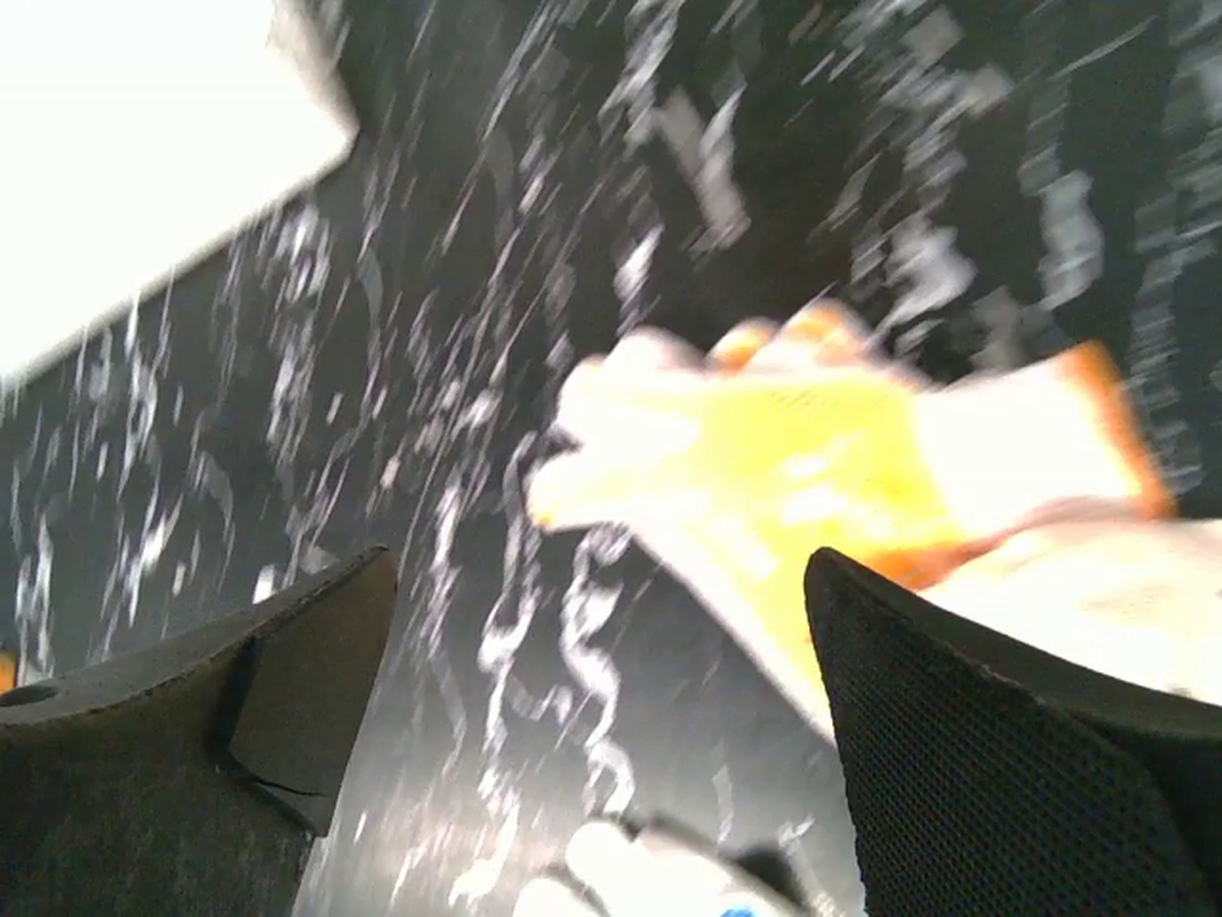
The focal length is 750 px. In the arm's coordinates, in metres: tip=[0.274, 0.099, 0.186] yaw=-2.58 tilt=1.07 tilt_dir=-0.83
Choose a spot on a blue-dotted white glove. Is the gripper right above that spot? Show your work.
Blue-dotted white glove: pixel (652, 874)
Going straight down, the gripper lands at: (727, 585)
Gap right in the picture ≈ -0.035 m
Gap up in the picture ≈ -0.117 m
Picture right, in the arm's axes = (cos(yaw), sin(yaw)) = (cos(-2.58), sin(-2.58)) = (-0.846, -0.533)
Picture up, in the arm's axes = (-sin(yaw), cos(yaw)) = (0.533, -0.846)
Move = gap right · picture right + gap up · picture up = -0.035 · (-0.846, -0.533) + (-0.117) · (0.533, -0.846) = (-0.033, 0.118) m
New position = tip + move = (0.274, 0.099) + (-0.033, 0.118) = (0.241, 0.217) m
Distance to move = √((-0.033)² + 0.118²) = 0.123 m
Lined up (within 0.02 m)? 0.123 ≥ 0.02, so no
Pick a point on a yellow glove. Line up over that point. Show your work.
Yellow glove: pixel (770, 449)
Going straight down, the gripper lands at: (727, 585)
Gap right in the picture ≈ 0.019 m
Gap up in the picture ≈ 0.052 m
Picture right, in the arm's axes = (cos(yaw), sin(yaw)) = (cos(-2.58), sin(-2.58)) = (-0.846, -0.533)
Picture up, in the arm's axes = (-sin(yaw), cos(yaw)) = (0.533, -0.846)
Move = gap right · picture right + gap up · picture up = 0.019 · (-0.846, -0.533) + 0.052 · (0.533, -0.846) = (0.012, -0.054) m
New position = tip + move = (0.274, 0.099) + (0.012, -0.054) = (0.286, 0.045) m
Distance to move = √(0.012² + (-0.054)²) = 0.055 m
Lined up before moving (within 0.02 m)? 0.055 ≥ 0.02, so no
